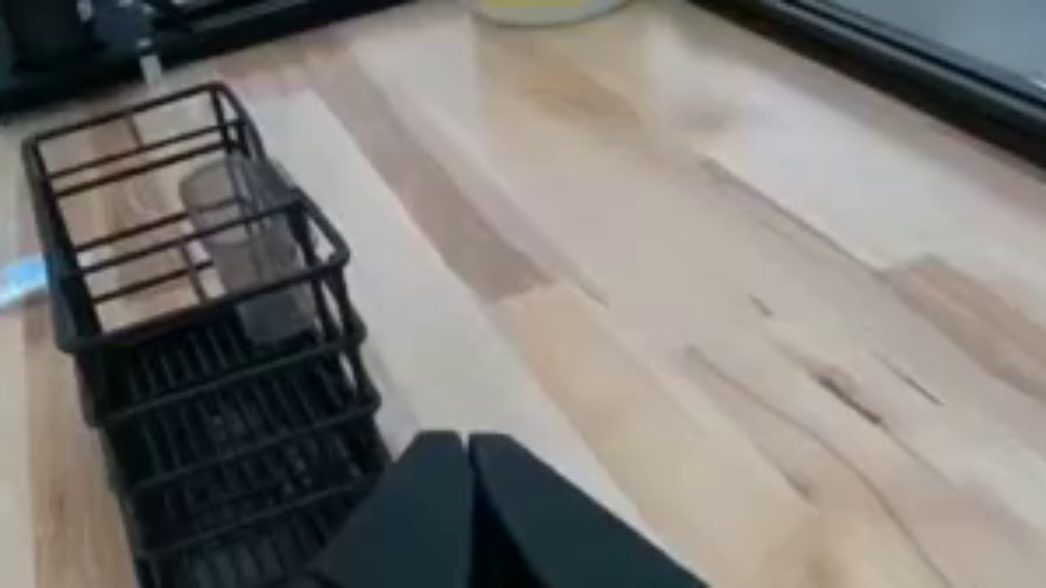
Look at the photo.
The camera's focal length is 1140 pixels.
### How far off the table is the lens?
Around 241 mm.

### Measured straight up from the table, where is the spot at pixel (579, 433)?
Around 0 mm.

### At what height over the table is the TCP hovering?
Around 167 mm.

